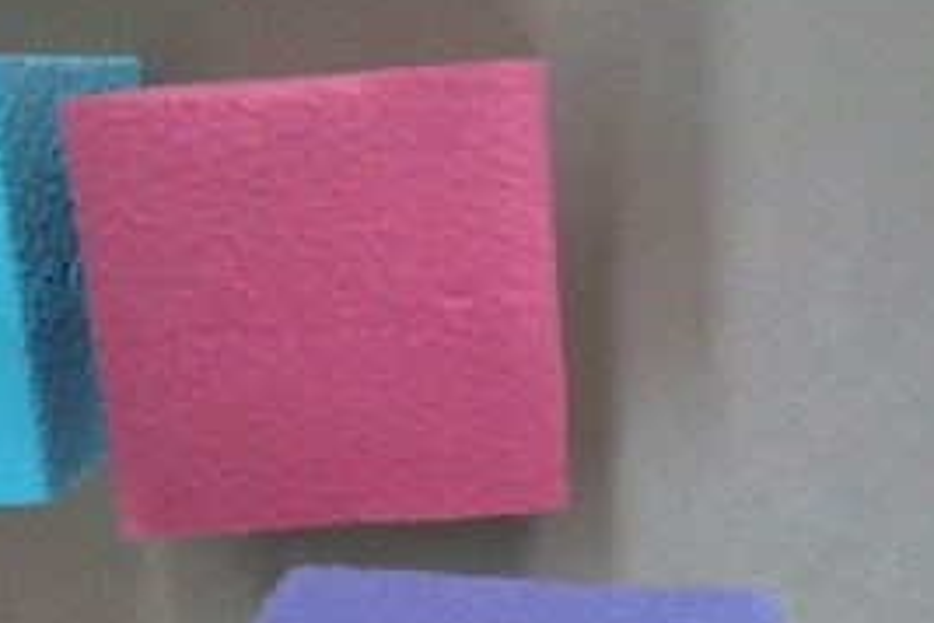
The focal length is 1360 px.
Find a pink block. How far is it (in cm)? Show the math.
Position in the image: (316, 253)
Opposite edges: (91, 317), (555, 285)
Span in pixels = sqrt((555 - 91)^2 + (317 - 285)^2) = 465 px
Real span ≈ 5.9 cm
Depth = focal length * real span / span in pixels = 1360 * 5.9 / 465 = 17.3 cm
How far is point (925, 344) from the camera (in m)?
0.236
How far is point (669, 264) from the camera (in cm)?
23.2
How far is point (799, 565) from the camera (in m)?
0.246
